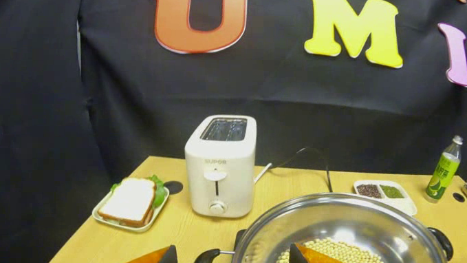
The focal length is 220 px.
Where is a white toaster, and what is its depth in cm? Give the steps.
Location: (221, 166)
Opposite edges: (185, 164), (253, 167)
Size in pixels = sqrt((253 - 185)^2 + (167 - 164)^2) = 68 px
Actual size ≈ 11.2 cm
Depth = focal length * actual size / size in pixels = 220 * 11.2 / 68 = 36.2 cm
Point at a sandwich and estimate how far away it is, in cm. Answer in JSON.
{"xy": [132, 204], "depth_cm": 36.5}
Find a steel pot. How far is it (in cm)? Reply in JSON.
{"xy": [351, 228], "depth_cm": 29.1}
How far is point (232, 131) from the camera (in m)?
0.436
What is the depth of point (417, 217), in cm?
35.9
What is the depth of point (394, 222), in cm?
25.4
